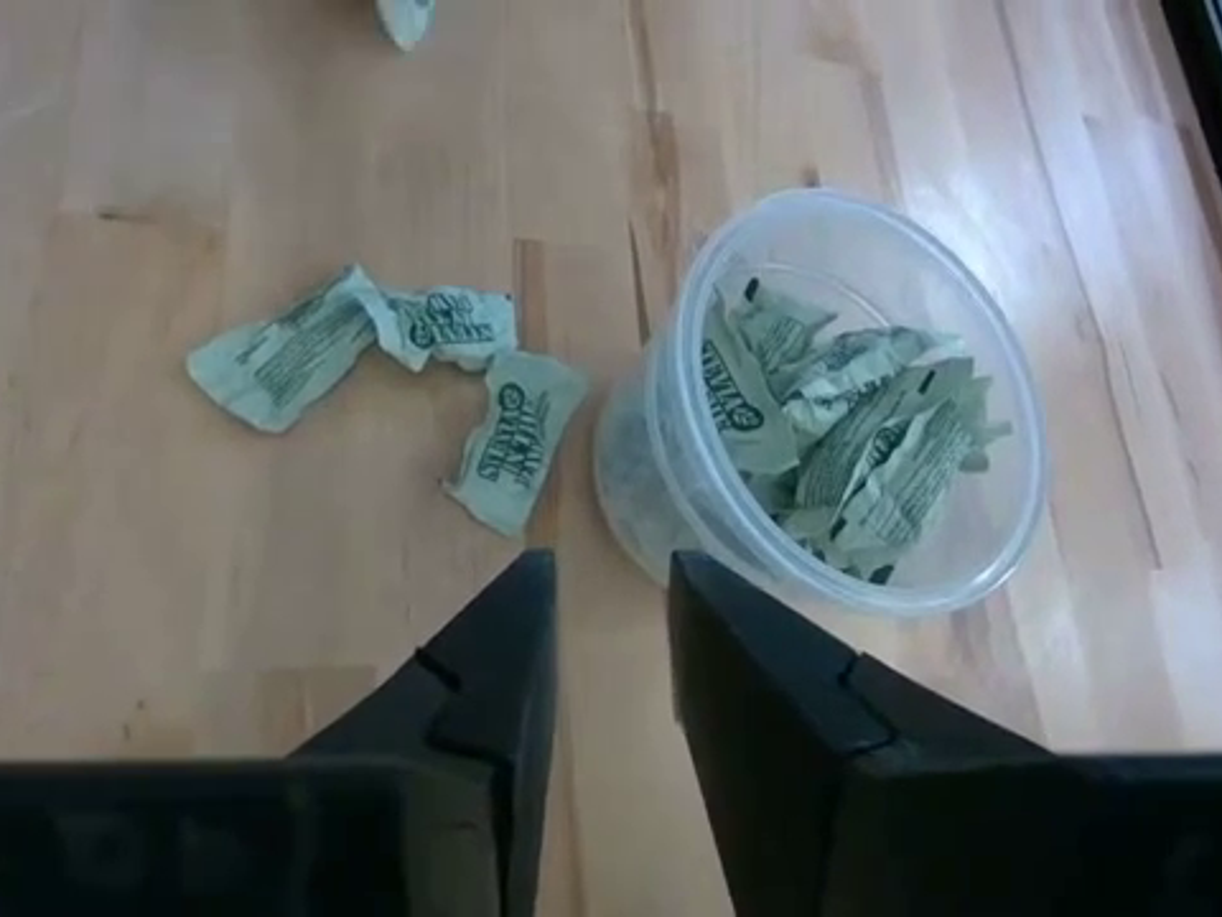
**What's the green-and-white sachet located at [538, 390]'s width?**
2.3 centimetres

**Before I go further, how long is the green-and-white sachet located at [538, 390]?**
5.2 centimetres

